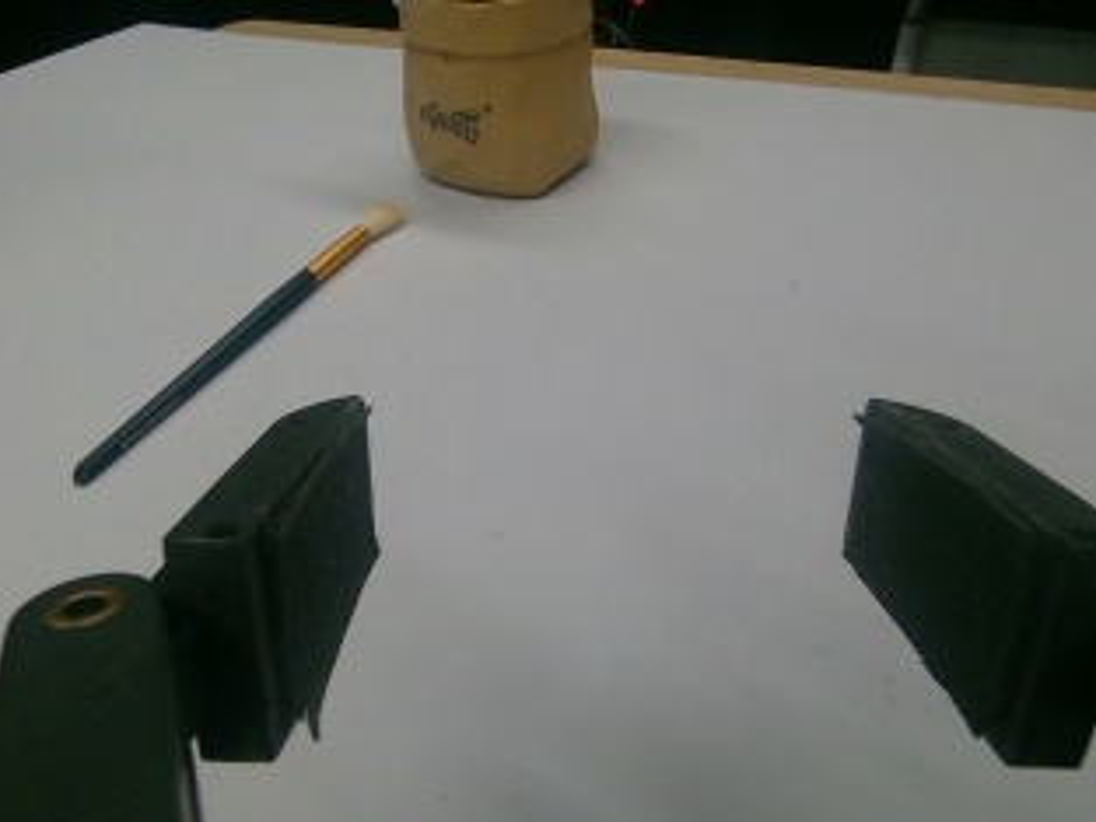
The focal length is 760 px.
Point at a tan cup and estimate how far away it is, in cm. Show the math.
Location: (498, 82)
Edges: (404, 97), (593, 97)
Size in the image = 593 - 404 = 189 px
Actual size ≈ 7.9 cm
Distance from the camera = focal length × actual size / size in the image = 760 × 7.9 / 189 = 31.8 cm
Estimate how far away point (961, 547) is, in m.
0.078
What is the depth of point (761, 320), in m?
0.246
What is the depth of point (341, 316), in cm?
27.0
